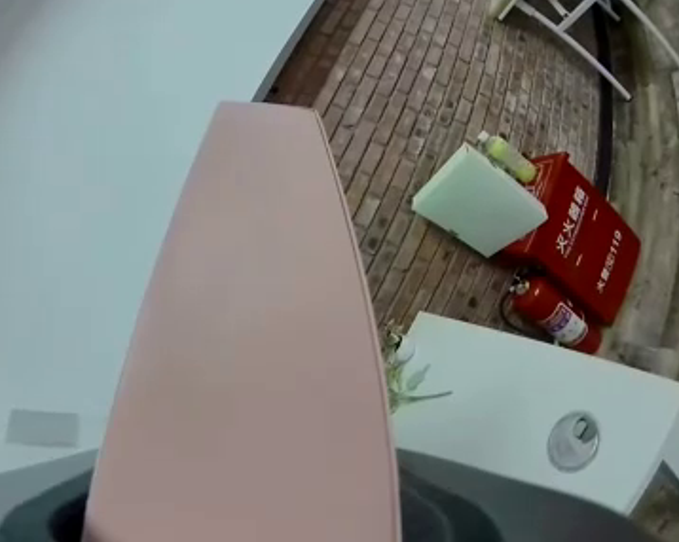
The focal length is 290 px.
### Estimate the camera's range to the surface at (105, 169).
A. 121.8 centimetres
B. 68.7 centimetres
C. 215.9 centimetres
B

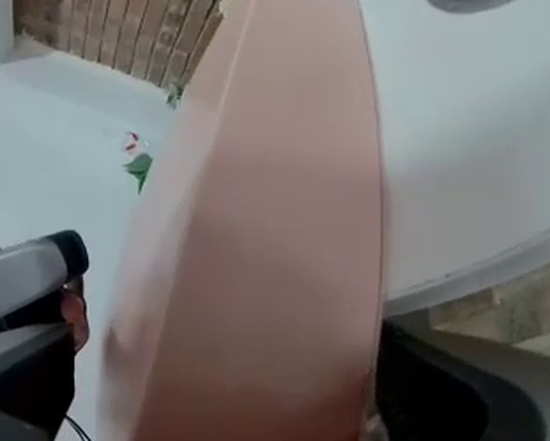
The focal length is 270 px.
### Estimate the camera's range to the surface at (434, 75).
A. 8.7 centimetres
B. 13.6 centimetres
A

